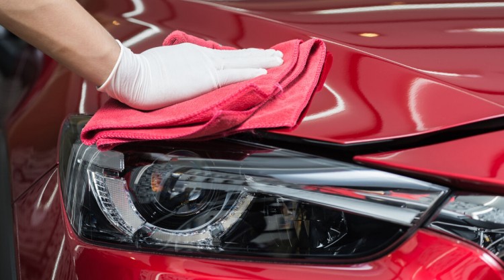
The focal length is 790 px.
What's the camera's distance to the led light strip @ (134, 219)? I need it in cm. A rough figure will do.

From the viewpoint of this photo, the led light strip @ (134, 219) is 81 centimetres away.

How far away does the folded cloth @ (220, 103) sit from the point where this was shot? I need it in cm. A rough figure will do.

The scene depth at the folded cloth @ (220, 103) is 79 centimetres.

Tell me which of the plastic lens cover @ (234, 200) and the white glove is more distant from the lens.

Of the plastic lens cover @ (234, 200) and the white glove, the one with the larger depth is the white glove.

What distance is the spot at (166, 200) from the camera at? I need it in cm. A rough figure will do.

The spot at (166, 200) lies at roughly 81 centimetres from the camera.

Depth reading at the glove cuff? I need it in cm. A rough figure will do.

From the lens, the glove cuff is about 89 centimetres away.

